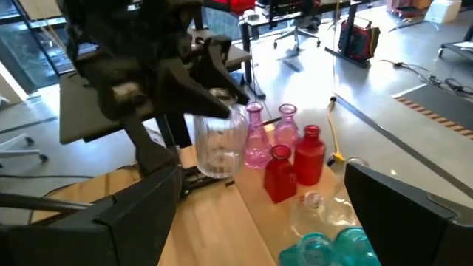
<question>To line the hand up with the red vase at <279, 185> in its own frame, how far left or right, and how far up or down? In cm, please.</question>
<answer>Right: 6.0 centimetres / down: 19.0 centimetres.</answer>
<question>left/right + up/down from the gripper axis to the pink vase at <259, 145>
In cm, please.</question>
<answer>Right: 2.7 centimetres / down: 14.9 centimetres.</answer>
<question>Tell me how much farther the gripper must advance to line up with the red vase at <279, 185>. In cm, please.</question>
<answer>28.7 centimetres.</answer>
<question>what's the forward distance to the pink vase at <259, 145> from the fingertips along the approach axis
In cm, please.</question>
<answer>37.8 centimetres.</answer>
